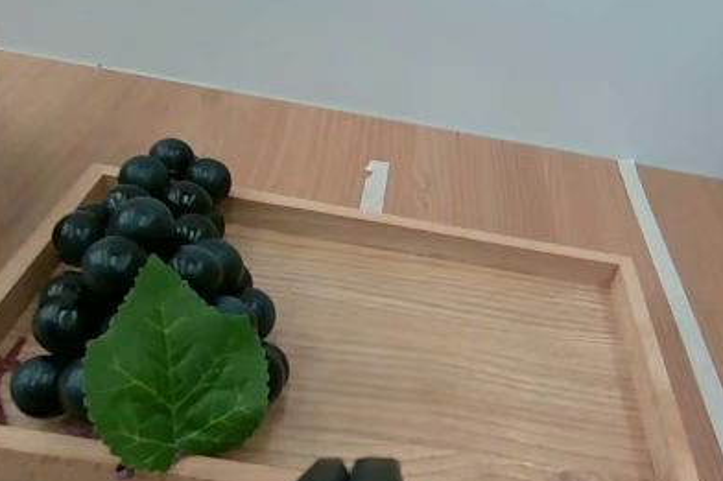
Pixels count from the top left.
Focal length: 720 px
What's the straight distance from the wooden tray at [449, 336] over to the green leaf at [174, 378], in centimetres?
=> 13 centimetres
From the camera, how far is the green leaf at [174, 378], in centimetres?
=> 21 centimetres
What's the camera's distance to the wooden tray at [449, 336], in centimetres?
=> 31 centimetres
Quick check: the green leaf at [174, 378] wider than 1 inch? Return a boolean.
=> True
